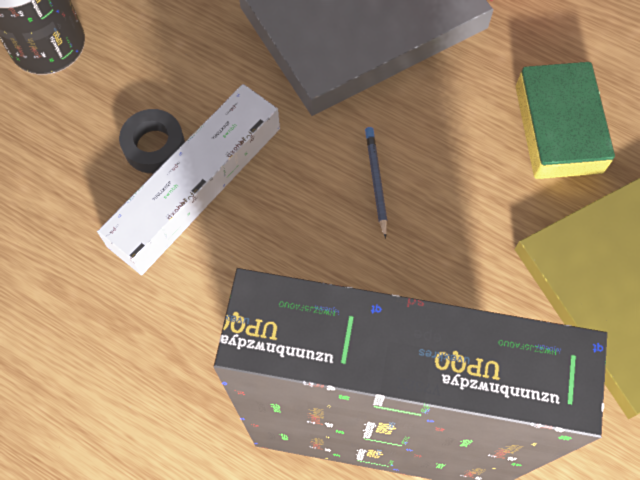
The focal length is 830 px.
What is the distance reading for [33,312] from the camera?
71.0 centimetres

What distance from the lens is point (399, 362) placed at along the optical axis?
1.340 feet

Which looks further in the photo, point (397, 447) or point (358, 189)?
point (358, 189)

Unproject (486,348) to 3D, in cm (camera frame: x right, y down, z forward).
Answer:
(8.2, 5.4, 41.1)

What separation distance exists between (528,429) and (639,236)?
360 millimetres

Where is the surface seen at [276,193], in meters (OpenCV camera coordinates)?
(-0.039, -0.042, 0.751)

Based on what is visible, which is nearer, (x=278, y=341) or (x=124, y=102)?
(x=278, y=341)

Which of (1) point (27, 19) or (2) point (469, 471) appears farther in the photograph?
(1) point (27, 19)

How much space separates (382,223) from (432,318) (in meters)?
0.32

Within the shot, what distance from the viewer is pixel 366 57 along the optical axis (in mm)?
769

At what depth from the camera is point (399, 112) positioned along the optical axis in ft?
2.57

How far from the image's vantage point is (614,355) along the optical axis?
67.3 cm

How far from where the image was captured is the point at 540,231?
71.3 cm

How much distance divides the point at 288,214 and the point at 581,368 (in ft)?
1.25

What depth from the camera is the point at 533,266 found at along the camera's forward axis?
0.71 meters

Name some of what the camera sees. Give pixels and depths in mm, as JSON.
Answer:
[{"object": "box", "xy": [406, 380], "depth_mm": 405}]

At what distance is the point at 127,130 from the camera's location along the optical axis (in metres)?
0.75

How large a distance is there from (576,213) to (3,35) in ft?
1.74
